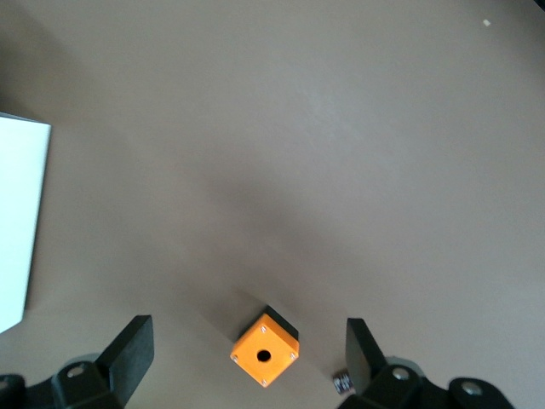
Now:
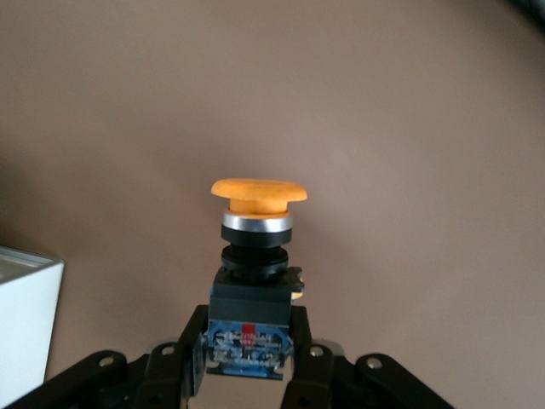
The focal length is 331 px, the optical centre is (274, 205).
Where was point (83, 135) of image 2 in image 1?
[67, 12]
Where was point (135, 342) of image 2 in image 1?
[111, 196]
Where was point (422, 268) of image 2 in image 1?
[350, 132]
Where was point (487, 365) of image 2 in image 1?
[401, 218]
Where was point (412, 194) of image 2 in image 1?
[342, 66]
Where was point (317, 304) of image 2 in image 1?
[261, 163]
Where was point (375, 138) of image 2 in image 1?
[313, 16]
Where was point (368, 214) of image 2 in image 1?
[305, 83]
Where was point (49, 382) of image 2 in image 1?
on the gripper
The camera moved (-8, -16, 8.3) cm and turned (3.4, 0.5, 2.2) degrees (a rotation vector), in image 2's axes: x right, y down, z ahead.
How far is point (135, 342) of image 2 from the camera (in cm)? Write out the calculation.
Same point in image 1: (111, 196)
Lens distortion: small
Without the rotation = (111, 196) rotated by (-3.4, -0.5, -2.2) degrees = (107, 222)
Disparity in y = 222 - 342 = -120 px
Pixels from centre = 222 - 205 = 17 px
Depth = (focal length · move down - pixels from centre · move ahead) / disparity = (331 · (-16) - 17 · 8.3) / (-120) = (-5296 - 141.1) / (-120) = -5437.1 / (-120) = 45.3 cm
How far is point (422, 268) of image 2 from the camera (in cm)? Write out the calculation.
Same point in image 1: (350, 132)
Lens distortion: small
Without the rotation = (350, 132) rotated by (-3.4, -0.5, -2.2) degrees = (344, 150)
Disparity in y = 150 - 268 = -118 px
Pixels from centre = 150 - 205 = -55 px
Depth = (focal length · move down - pixels from centre · move ahead) / disparity = (331 · (-16) - (-55) · 8.3) / (-118) = (-5296 - (-456.5)) / (-118) = -4839.5 / (-118) = 41.0 cm
